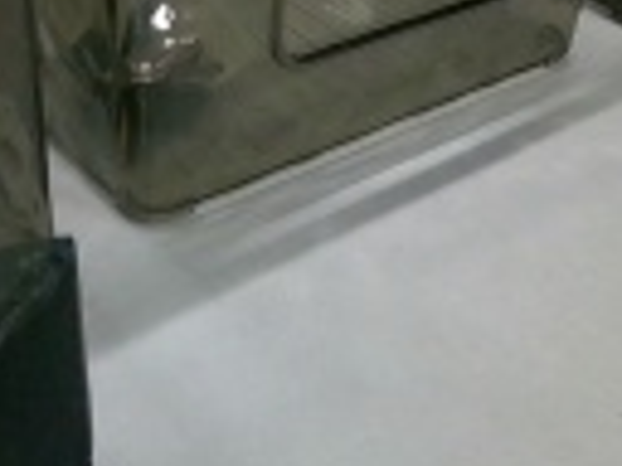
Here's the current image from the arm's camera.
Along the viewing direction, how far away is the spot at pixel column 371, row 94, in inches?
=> I'd estimate 10 in.
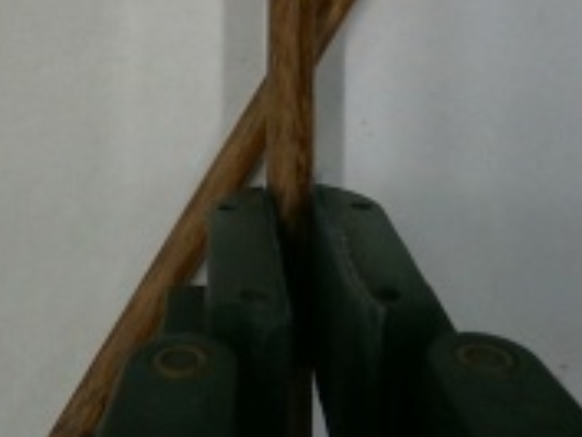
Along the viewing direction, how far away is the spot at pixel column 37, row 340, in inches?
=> I'd estimate 5 in.
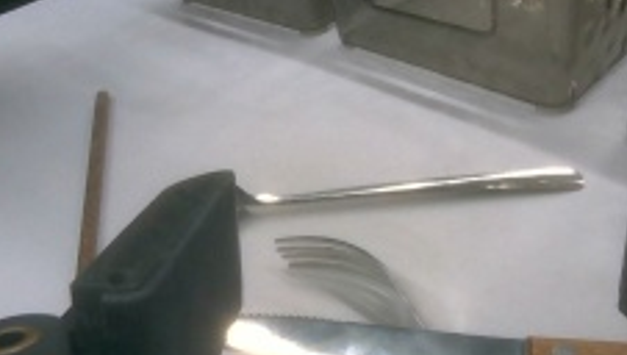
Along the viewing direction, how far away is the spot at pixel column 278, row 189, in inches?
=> I'd estimate 10 in.
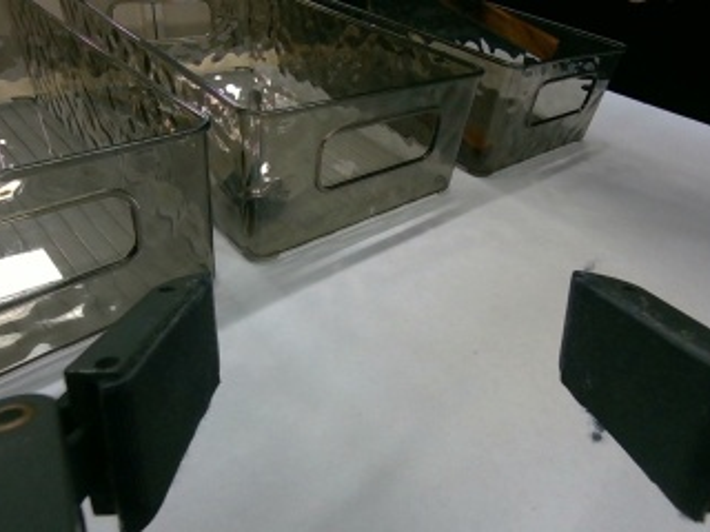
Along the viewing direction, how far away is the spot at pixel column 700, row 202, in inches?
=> I'd estimate 14 in.
